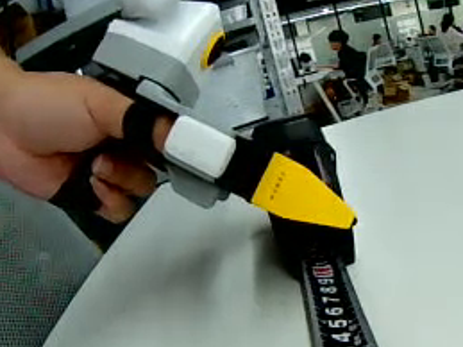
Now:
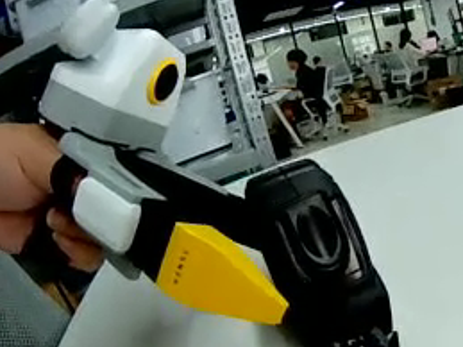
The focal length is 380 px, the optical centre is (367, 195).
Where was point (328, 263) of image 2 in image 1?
moved
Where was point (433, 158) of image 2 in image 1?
[443, 128]
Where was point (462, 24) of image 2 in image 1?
out of view
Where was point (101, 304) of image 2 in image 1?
[130, 246]
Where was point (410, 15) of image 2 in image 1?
out of view
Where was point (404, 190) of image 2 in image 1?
[409, 154]
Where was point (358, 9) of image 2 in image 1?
out of view
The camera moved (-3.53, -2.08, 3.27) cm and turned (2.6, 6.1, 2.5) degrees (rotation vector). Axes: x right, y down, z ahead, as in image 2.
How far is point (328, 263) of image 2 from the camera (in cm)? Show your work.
In image 1: it moved, so can't triangulate
Estimated depth: about 15.2 cm
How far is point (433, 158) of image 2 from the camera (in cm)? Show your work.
In image 1: (443, 128)
Lens distortion: small
Corrected for the turn = (443, 128) rotated by (-2.6, -6.1, -2.5) degrees = (399, 144)
Shift in x = 399 - 433 = -34 px
Pixels from centre = 399 - 367 = 32 px
Depth = (focal length * move right - pixels from centre * move ahead) / shift = (380 * (-3.53) - 32 * 3.27) / (-34) = (-1341.4 - 104.64) / (-34) = -1446.04 / (-34) = 42.5 cm
